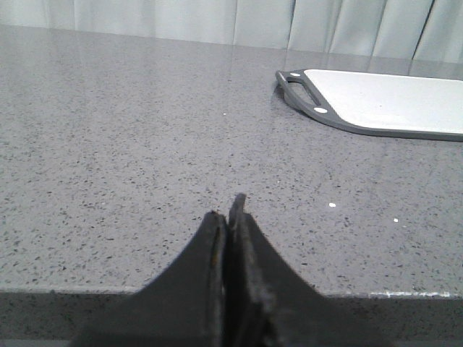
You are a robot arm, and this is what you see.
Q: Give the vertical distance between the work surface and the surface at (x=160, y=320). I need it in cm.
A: 9.7 centimeters
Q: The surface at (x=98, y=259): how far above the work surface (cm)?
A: 0.0 centimeters
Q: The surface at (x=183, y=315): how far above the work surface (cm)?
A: 9.6 centimeters
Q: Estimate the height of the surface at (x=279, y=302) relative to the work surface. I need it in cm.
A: 9.5 centimeters
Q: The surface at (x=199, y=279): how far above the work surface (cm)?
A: 9.0 centimeters
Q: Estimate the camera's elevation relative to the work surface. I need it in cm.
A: 14.7 centimeters
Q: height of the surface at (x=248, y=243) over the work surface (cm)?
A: 8.4 centimeters
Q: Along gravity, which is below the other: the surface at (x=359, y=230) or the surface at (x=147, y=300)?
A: the surface at (x=359, y=230)
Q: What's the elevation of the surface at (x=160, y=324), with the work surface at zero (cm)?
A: 9.7 centimeters
